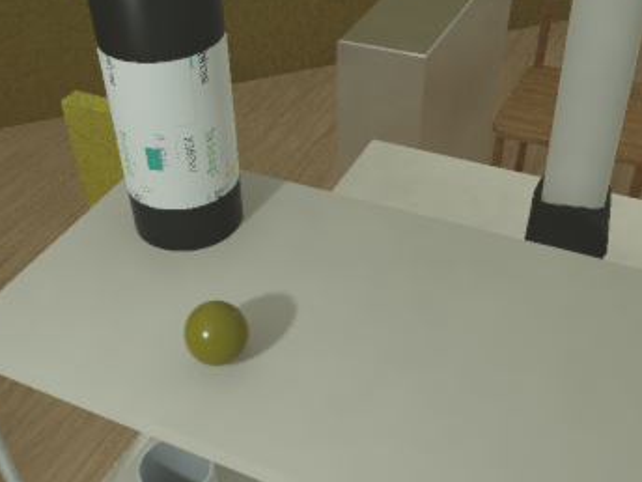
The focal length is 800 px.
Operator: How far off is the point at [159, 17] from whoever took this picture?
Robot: It's roughly 49.6 cm from the lens.
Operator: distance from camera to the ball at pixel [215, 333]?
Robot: Close to 48.9 cm.
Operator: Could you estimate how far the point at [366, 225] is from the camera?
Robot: Roughly 63.2 cm.
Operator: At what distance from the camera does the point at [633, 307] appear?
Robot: About 55.6 cm.
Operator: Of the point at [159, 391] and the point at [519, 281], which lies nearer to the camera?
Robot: Closer: the point at [159, 391]
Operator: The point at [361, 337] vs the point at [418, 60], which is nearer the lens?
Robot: The point at [361, 337], it seems.
